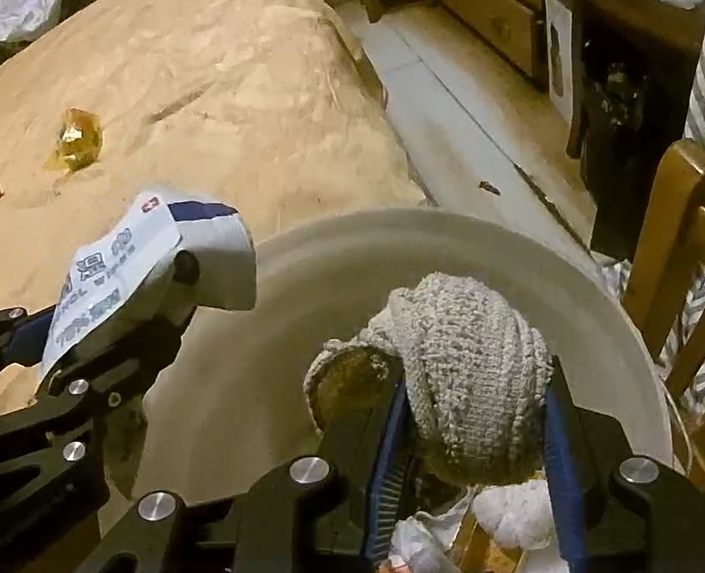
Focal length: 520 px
What's the range from the camera to the spot at pixel (315, 464)?
3.2 in
Please estimate how far the spot at pixel (691, 270) lies from the spot at pixel (315, 464).
11.2 in
How far into the scene is the spot at pixel (691, 270), counting from the camera?
10.5 in
What's the camera-distance offset of the spot at pixel (666, 256) beyond the spot at pixel (346, 359)?
5.2 in
What is the direct line distance between the spot at pixel (666, 256) and the spot at pixel (158, 355)?
10.8 in
Measure the straight-line distance from the spot at pixel (158, 329) to the spot at pixel (270, 411).
5.7 in
what depth is the spot at pixel (158, 329) at
6.8 in
Please tell me the depth of the spot at pixel (270, 411) as seen from the camera.
12.0 in
